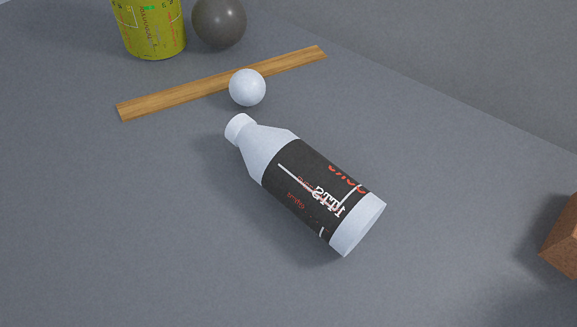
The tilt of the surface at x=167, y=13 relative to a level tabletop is 90 degrees.
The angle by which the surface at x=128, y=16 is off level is 90 degrees.
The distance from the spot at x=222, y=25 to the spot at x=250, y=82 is 9 cm.
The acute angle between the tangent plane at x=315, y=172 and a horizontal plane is 5 degrees.
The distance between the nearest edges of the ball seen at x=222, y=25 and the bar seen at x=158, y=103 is 3 cm.
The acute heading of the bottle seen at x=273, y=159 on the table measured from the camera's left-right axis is 43 degrees.
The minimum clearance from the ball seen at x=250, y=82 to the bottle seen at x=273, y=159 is 3 cm.
